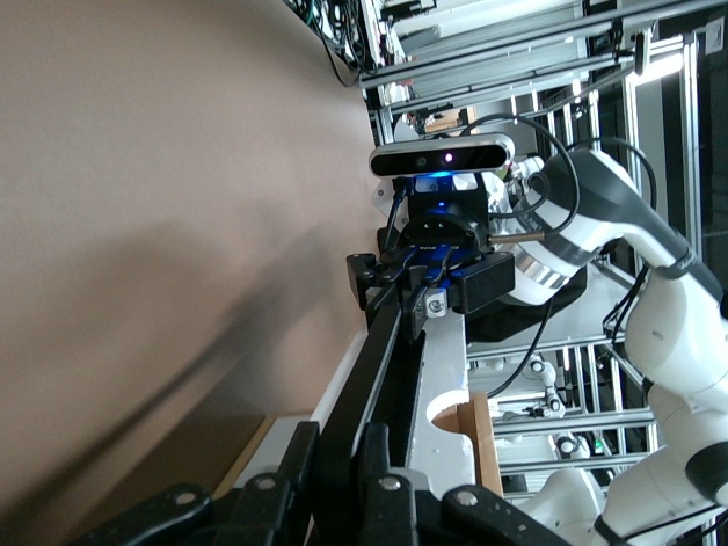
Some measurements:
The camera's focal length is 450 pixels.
the spot at (60, 515) z-depth: 21.6 centimeters
distance from camera to the spot at (669, 405): 57.0 centimeters
viewer distance to the spot at (16, 65): 23.4 centimeters
depth at the spot at (179, 536): 10.2 centimeters
which nearer the spot at (30, 504) vs the spot at (187, 271): the spot at (30, 504)
